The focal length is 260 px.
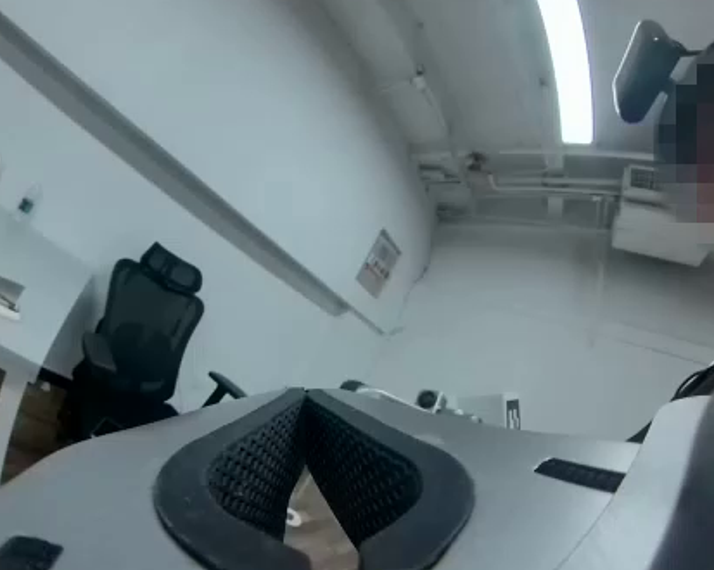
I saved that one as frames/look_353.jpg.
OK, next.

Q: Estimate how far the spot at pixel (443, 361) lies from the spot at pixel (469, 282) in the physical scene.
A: 2.8 feet.
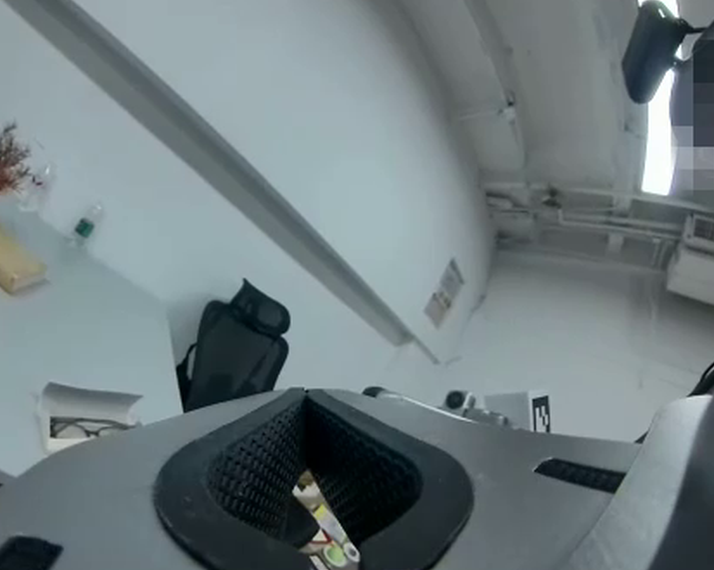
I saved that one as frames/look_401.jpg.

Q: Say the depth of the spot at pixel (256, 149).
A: 3.2 feet.
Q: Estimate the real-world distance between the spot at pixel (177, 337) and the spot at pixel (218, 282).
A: 1.1 feet.
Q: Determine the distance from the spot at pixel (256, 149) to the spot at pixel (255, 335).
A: 2.7 feet.
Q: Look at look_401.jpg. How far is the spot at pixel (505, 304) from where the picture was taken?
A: 9.1 feet.
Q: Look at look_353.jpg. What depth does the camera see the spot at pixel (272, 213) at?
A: 4.9 feet.
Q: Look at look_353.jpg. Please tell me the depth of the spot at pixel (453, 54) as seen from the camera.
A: 4.9 feet.
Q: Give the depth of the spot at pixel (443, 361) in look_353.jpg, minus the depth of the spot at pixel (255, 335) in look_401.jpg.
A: 4.4 feet.
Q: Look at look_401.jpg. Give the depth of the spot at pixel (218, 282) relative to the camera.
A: 3.7 feet.
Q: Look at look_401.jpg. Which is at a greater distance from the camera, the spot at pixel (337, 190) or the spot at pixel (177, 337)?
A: The spot at pixel (337, 190).
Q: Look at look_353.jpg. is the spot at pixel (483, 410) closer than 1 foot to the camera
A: Yep.
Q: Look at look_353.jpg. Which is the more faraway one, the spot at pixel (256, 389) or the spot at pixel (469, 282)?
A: The spot at pixel (469, 282).
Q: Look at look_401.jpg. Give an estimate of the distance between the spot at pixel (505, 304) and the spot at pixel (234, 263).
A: 9.0 feet.
